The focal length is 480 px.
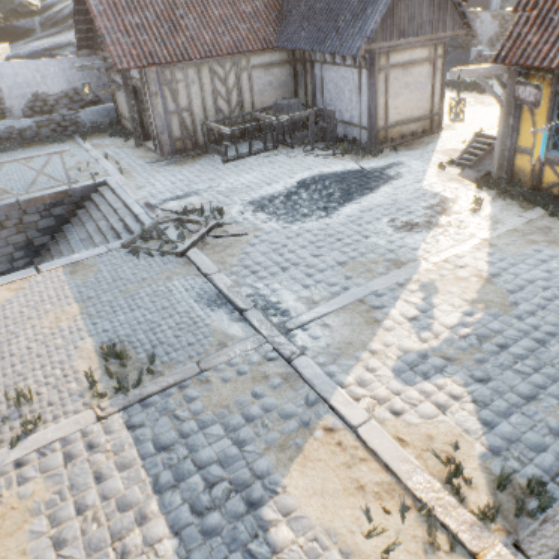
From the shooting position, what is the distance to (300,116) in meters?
15.1

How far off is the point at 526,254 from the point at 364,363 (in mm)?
4270

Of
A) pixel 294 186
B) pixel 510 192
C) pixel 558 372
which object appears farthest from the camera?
pixel 294 186

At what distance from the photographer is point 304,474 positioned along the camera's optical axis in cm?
546

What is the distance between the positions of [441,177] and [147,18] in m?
10.1

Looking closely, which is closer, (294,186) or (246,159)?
(294,186)

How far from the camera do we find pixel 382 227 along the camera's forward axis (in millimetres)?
10171

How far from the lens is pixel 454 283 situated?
8185 millimetres

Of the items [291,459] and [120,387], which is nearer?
[291,459]

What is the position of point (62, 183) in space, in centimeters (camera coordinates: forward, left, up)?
(1364, 619, 280)

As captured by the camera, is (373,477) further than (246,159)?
No

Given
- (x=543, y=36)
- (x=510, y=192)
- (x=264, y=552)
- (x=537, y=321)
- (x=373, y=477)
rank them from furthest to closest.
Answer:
(x=510, y=192) > (x=543, y=36) > (x=537, y=321) > (x=373, y=477) > (x=264, y=552)

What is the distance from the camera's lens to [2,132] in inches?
716

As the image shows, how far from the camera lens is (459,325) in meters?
7.27

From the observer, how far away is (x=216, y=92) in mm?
15311

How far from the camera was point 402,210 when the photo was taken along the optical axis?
1078cm

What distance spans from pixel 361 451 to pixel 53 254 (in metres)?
11.1

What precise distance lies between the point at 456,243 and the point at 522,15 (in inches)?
209

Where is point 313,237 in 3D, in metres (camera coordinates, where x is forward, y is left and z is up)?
(10.03, -0.74, 0.93)

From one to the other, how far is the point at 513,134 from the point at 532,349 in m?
6.09

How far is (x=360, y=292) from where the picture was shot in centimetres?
819

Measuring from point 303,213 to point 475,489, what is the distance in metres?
7.16

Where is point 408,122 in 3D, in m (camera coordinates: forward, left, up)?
(14.70, -4.11, 5.05)
